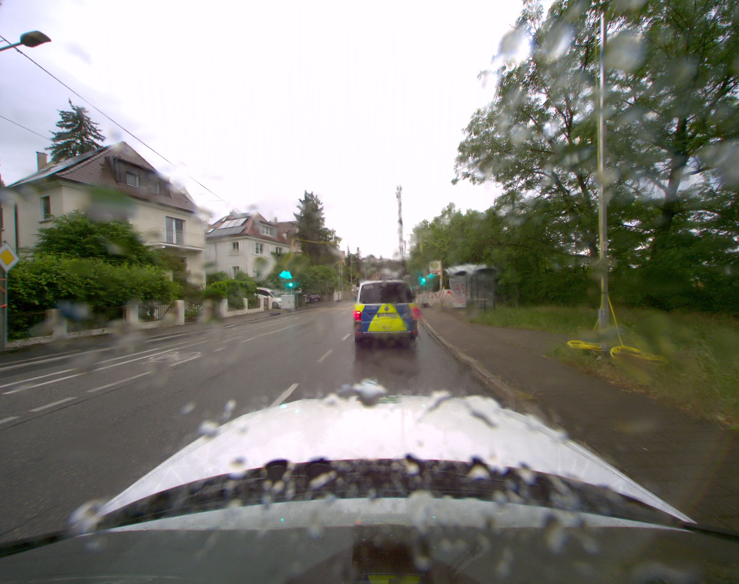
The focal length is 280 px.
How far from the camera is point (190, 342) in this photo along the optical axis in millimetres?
8874

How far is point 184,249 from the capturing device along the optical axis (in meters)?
22.0

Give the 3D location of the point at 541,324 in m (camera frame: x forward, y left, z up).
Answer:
(9.96, -6.01, -1.19)

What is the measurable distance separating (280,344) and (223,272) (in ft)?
102

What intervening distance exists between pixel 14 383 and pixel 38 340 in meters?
4.96

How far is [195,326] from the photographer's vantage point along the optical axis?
13165 mm

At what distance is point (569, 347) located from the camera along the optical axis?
16.2ft

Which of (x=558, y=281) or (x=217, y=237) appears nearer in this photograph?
(x=558, y=281)

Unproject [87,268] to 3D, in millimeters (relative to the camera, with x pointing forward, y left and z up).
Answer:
(9667, 10050, 760)

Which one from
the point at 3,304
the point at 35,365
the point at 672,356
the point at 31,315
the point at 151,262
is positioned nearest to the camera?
the point at 672,356

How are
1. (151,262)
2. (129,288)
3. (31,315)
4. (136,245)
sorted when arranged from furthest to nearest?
(151,262) > (136,245) > (129,288) > (31,315)

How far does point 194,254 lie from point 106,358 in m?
19.0

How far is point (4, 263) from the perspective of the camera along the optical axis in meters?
7.27

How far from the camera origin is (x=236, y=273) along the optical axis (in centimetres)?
3103

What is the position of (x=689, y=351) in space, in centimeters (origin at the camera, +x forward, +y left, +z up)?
(415, -473, -90)

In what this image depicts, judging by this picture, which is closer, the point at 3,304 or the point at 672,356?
the point at 672,356

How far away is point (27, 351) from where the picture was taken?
719 centimetres

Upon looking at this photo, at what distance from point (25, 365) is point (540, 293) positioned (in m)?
20.0

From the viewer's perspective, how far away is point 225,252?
1368 inches

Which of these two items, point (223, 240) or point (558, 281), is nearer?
point (558, 281)

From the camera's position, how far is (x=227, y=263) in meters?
34.7

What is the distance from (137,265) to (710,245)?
820 inches

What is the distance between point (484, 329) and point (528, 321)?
6.21 ft
